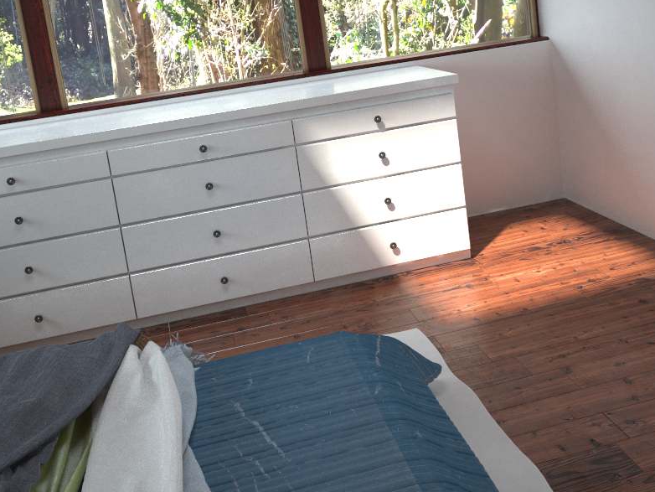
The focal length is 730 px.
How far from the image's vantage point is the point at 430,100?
3.22 meters

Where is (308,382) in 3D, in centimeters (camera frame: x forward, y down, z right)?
(206, 36, -5)

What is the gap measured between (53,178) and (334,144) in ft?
3.86

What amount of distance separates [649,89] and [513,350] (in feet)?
4.55

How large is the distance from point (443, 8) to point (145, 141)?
1811 millimetres

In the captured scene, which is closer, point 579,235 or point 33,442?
point 33,442

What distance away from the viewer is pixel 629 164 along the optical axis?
3468 millimetres

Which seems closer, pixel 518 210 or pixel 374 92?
pixel 374 92

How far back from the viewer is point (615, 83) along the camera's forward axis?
3403 mm

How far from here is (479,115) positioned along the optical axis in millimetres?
3918

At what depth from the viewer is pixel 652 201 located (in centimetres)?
337

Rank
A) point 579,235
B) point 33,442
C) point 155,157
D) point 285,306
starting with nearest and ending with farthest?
point 33,442 < point 155,157 < point 285,306 < point 579,235

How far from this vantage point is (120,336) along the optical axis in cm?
218

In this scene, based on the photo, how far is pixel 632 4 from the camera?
311 cm

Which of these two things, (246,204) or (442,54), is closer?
(246,204)

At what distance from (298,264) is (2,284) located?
122 centimetres

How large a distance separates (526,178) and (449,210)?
0.90 m

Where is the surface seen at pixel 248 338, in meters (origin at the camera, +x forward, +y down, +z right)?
(3.06, 0.36, -0.32)

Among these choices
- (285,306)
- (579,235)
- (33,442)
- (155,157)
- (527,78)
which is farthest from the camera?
(527,78)

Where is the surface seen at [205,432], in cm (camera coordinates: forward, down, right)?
(191, 44, -30)

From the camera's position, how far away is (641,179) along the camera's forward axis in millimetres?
3409

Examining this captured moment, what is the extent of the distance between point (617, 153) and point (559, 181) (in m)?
0.61

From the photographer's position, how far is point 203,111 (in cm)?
312
